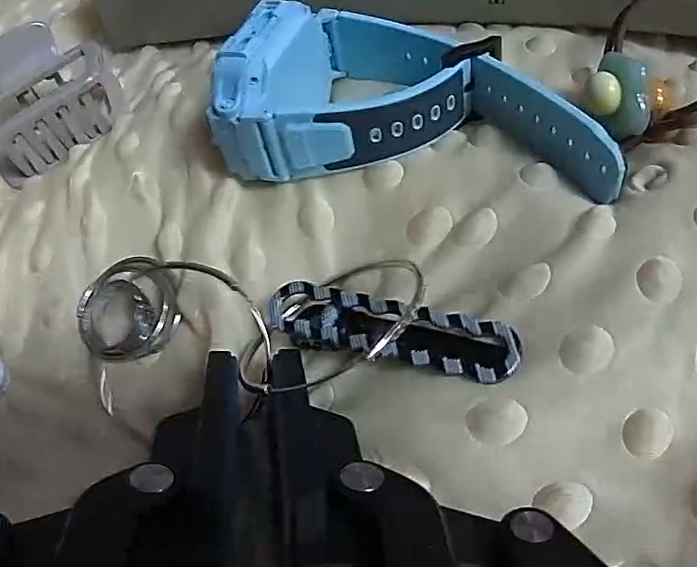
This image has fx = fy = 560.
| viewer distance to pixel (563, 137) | 12.6 cm |
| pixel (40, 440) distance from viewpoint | 12.2 cm |
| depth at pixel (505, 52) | 16.4 cm |
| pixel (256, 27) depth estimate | 14.2 cm |
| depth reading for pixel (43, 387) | 13.3 cm |
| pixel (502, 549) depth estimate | 7.2 cm |
